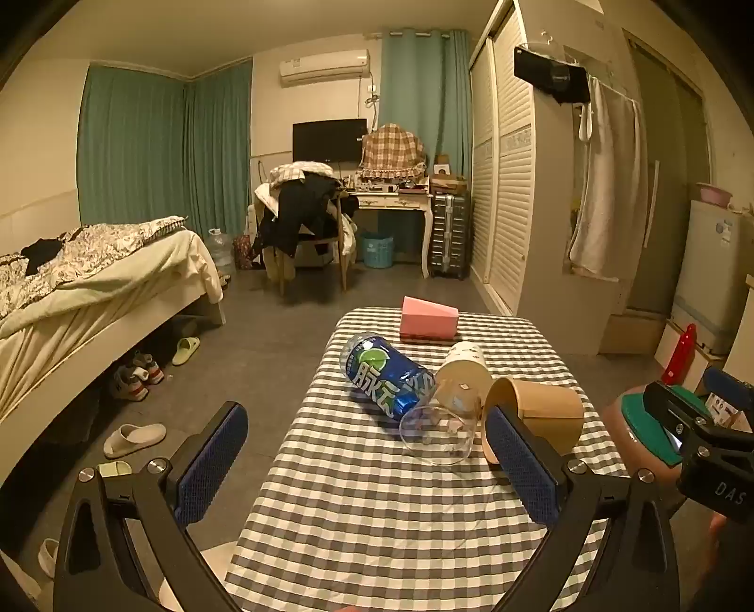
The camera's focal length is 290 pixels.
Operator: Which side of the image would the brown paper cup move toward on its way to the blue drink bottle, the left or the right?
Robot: left
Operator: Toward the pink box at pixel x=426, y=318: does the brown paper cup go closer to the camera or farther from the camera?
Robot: farther
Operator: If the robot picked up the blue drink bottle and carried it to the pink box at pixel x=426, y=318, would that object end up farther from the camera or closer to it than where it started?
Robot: farther
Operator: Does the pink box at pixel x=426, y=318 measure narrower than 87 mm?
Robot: yes
